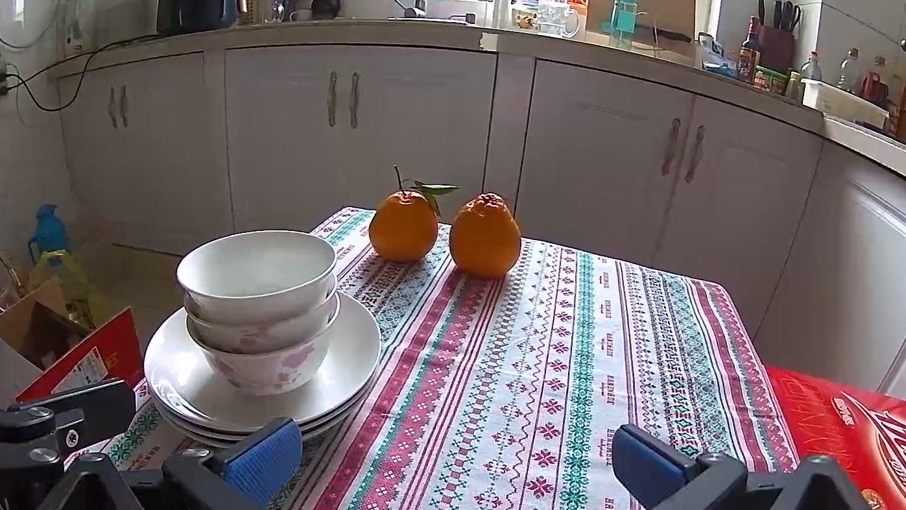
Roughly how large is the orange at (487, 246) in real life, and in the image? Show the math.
Real size ≈ 8.8 cm
Edge pixels: (465, 205), (503, 275)
Size in the image = √((503 − 465)² + (275 − 205)²) = 80 px
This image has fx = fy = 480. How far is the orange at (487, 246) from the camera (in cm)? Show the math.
Depth = focal length × real size / size in the image = 480 × 8.8 / 80 = 52.8 cm
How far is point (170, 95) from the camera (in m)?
1.153
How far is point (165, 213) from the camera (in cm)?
138.0
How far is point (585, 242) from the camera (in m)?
1.193
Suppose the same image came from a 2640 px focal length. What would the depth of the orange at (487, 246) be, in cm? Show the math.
Depth = focal length × real size / size in the image = 2640 × 8.8 / 80 = 290.4 cm
